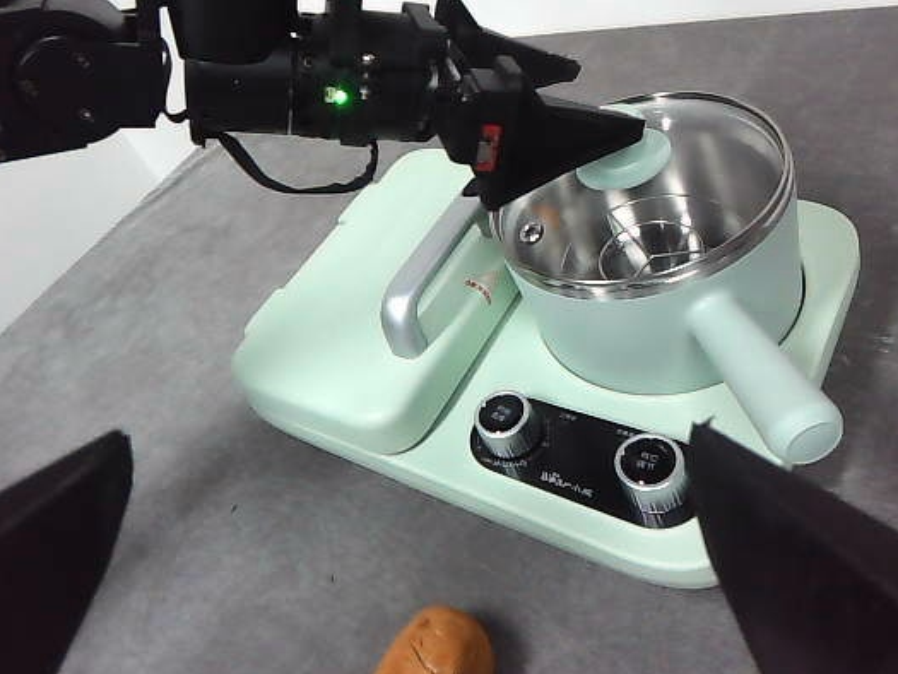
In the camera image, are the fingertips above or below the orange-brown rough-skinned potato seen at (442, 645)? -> above
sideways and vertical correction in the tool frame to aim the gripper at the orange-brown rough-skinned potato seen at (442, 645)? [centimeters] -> right 1.6, down 23.8
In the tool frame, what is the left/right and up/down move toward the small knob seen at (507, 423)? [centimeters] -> right 5.4, down 16.3
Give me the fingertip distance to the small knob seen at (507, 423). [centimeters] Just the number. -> 31.4
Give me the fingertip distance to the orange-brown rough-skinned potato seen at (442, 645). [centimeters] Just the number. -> 30.0
